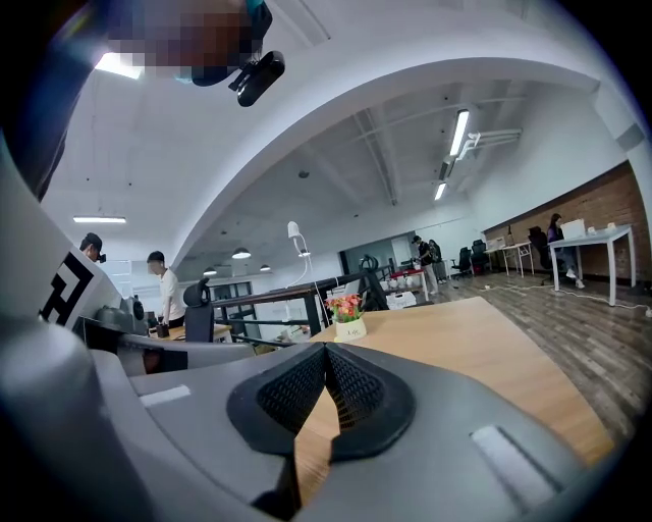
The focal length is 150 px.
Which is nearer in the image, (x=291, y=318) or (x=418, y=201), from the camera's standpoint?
(x=291, y=318)

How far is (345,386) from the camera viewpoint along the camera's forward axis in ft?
0.24

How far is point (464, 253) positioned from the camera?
12.473 feet

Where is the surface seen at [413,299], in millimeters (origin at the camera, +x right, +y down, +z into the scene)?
(725, 287, 1194)

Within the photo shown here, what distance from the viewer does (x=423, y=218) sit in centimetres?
451.6

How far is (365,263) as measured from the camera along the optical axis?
1.49 metres

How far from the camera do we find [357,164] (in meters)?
3.21

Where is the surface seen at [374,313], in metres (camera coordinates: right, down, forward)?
(0.279, 0.287, 0.873)

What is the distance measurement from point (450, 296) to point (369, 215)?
366.8cm

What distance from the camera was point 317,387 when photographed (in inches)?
3.27

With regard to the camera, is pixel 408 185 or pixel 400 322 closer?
pixel 400 322

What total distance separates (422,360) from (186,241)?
10.907 ft

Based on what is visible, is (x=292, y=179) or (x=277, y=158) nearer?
(x=277, y=158)

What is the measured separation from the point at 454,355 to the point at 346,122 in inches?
125.83

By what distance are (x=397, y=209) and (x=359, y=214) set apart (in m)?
1.38

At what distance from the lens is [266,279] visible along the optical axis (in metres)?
4.83

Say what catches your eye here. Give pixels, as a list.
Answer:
- brick wall [611, 195]

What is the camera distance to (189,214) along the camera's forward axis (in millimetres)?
2070
